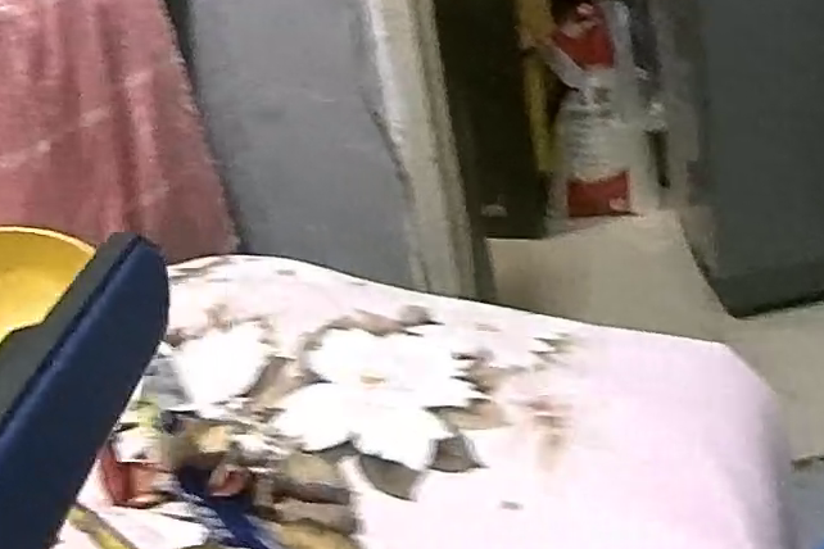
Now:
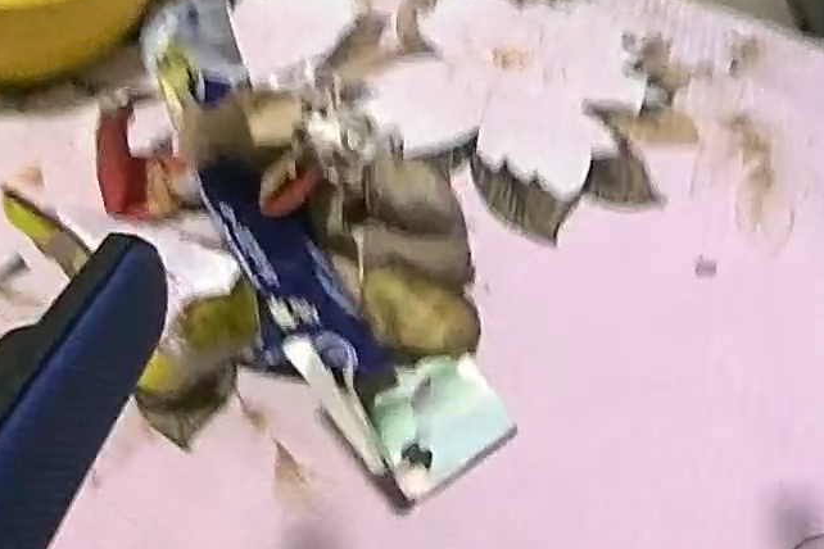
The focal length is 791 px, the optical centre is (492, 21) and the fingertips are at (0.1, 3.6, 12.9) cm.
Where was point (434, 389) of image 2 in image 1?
out of view
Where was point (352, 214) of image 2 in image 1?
[275, 494]
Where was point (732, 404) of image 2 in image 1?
out of view
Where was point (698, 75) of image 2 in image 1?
[512, 373]
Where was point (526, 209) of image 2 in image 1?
[393, 480]
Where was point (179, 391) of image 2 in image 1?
out of view
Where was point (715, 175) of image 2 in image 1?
[522, 445]
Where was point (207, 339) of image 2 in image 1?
out of view
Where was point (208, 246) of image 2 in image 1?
[184, 520]
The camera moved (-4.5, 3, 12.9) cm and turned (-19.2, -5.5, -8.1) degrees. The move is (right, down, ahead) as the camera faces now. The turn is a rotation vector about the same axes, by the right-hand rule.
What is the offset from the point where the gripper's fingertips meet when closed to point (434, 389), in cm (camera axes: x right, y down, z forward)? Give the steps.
In image 1: out of view, so can't triangulate
Depth by eye ~ 19.0 cm
Right of the camera ~ -1.5 cm
Down from the camera ~ 9.6 cm
Offset = (right, down, depth) - fingertips = (-1.5, 9.6, 19.0) - (0.1, 3.6, 12.9) = (-1.6, 6.0, 6.1) cm
Would the fingertips close on that exact spot? no
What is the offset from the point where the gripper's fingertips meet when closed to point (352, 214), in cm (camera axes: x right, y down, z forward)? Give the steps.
In image 1: (275, 494)
Lens distortion: too large to triangulate
Depth by eye ~ 23.2 cm
Right of the camera ~ -4.2 cm
Down from the camera ~ 5.9 cm
Offset = (right, down, depth) - fingertips = (-4.2, 5.9, 23.2) - (0.1, 3.6, 12.9) = (-4.3, 2.3, 10.3) cm
Would the fingertips close on that exact spot? no
